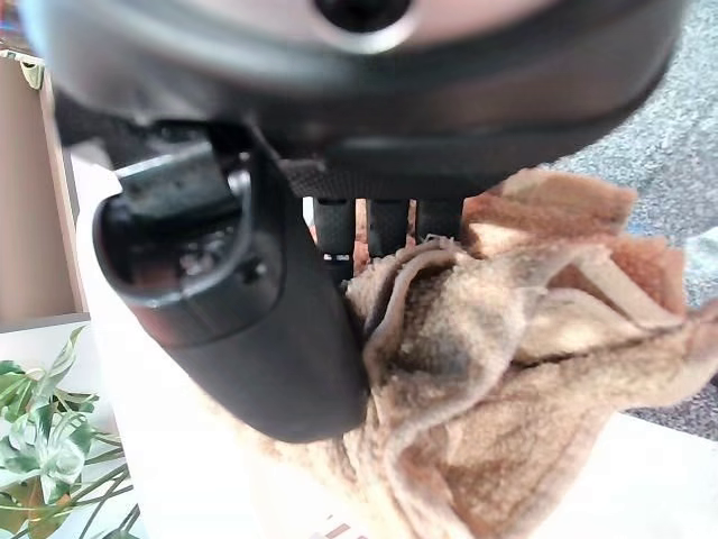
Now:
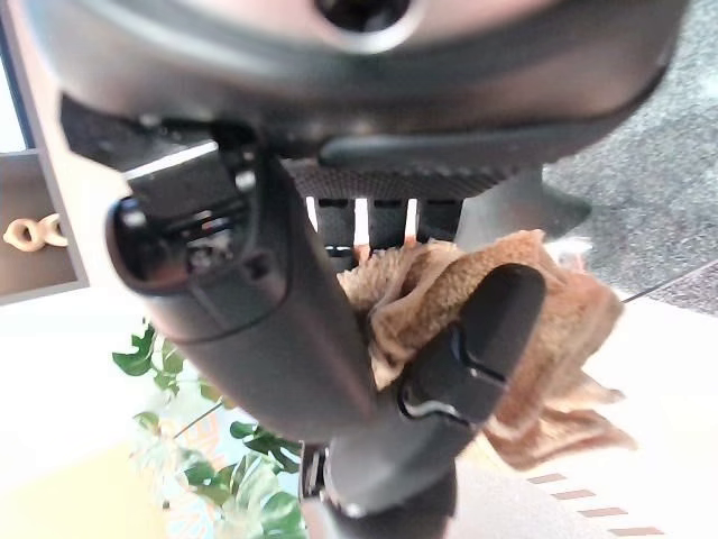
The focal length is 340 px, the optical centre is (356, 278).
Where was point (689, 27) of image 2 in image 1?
hidden
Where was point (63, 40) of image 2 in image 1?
on the gripper
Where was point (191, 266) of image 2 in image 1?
on the gripper
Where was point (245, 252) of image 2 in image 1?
moved
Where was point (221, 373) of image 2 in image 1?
on the gripper
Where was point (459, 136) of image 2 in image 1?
on the gripper
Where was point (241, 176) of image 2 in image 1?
moved
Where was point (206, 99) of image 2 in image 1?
on the gripper
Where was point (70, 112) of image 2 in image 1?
on the gripper
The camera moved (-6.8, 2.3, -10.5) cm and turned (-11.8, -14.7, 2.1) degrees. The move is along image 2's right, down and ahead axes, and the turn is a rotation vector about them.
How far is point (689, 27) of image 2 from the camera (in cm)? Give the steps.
In image 1: hidden, so can't triangulate
Depth by eye ≈ 41.8 cm
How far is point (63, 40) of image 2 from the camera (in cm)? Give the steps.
In image 1: it moves with the camera, so can't triangulate
Depth by eye ≈ 4.1 cm
